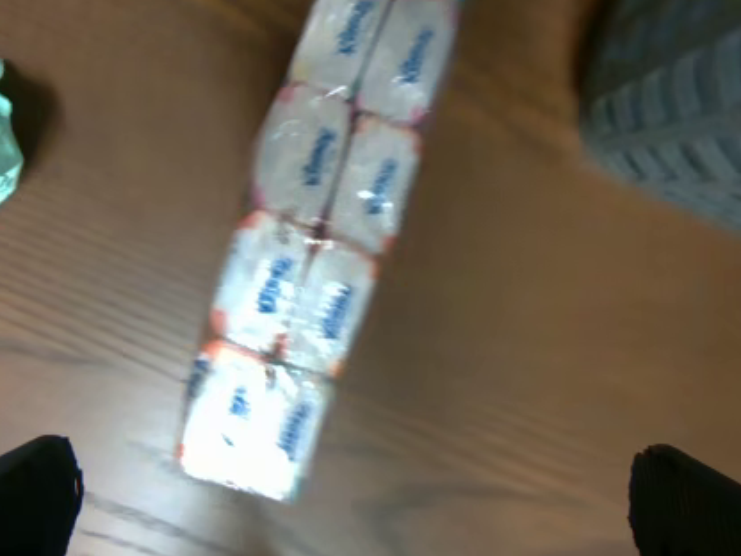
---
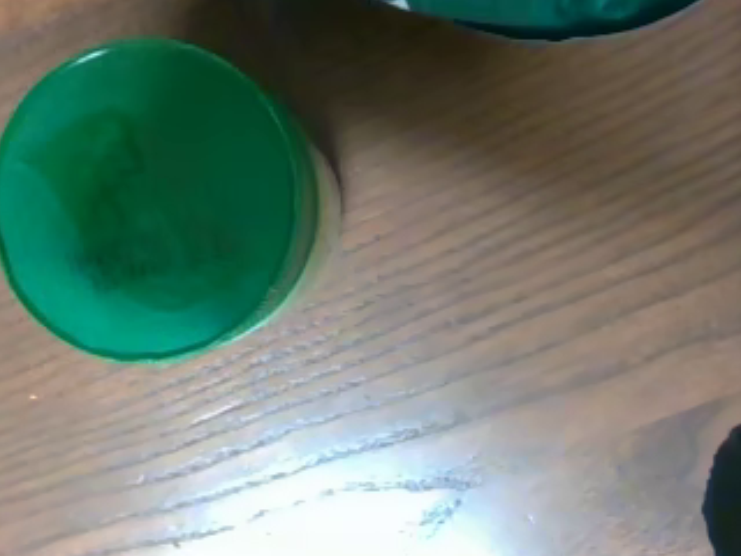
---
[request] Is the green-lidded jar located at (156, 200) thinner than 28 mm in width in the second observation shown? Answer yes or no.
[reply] No.
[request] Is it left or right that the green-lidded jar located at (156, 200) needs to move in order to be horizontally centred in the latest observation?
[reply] Right.
